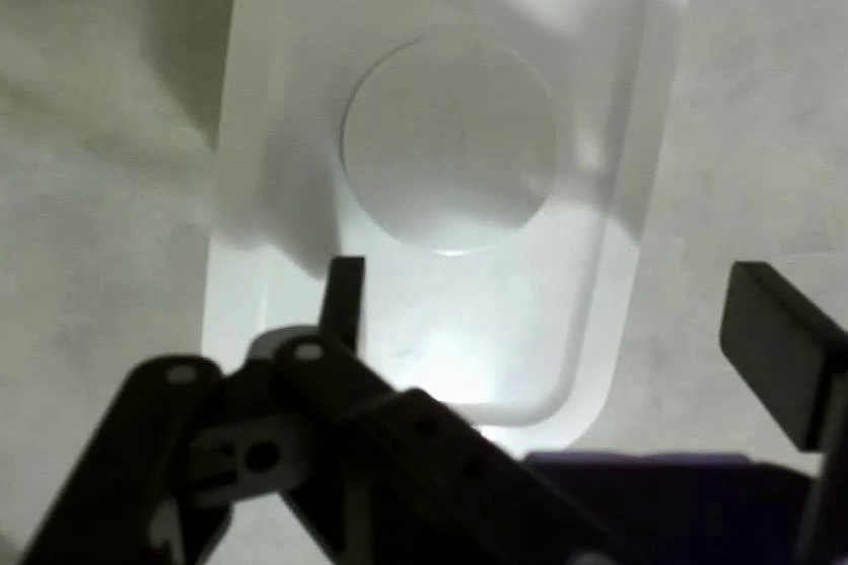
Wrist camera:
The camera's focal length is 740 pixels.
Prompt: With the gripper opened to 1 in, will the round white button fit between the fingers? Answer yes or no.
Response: No

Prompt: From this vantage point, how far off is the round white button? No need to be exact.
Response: I'd say 7 in.

